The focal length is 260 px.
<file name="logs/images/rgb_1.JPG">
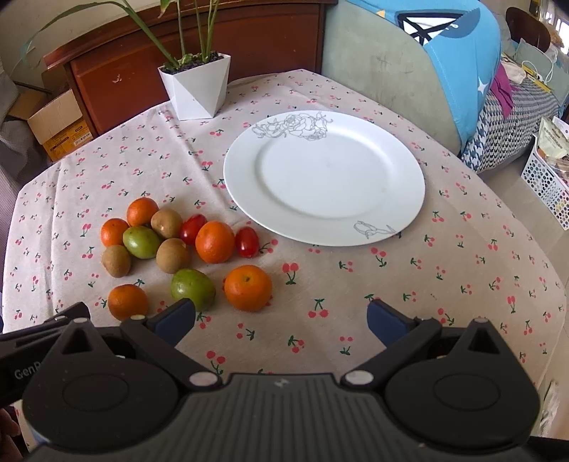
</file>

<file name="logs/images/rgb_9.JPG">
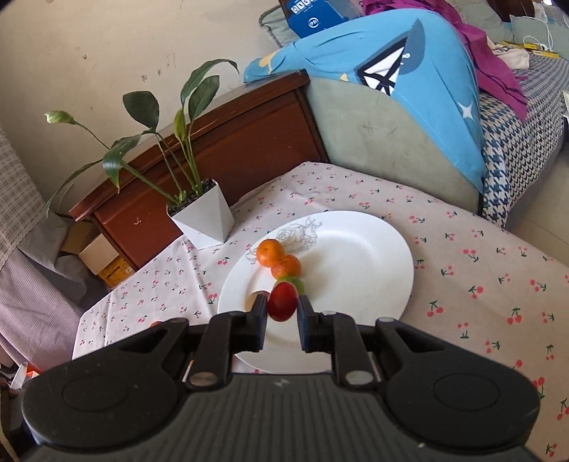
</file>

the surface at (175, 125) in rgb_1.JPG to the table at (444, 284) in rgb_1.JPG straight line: 384mm
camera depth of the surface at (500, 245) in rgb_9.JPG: 193mm
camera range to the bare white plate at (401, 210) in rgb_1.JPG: 221mm
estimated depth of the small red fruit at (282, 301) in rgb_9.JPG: 137mm
